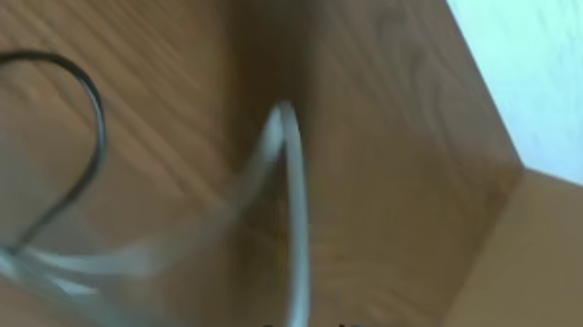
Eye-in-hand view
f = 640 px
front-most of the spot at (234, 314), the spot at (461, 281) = the spot at (234, 314)
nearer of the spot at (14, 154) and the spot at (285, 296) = the spot at (14, 154)
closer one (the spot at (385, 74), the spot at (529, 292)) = the spot at (385, 74)
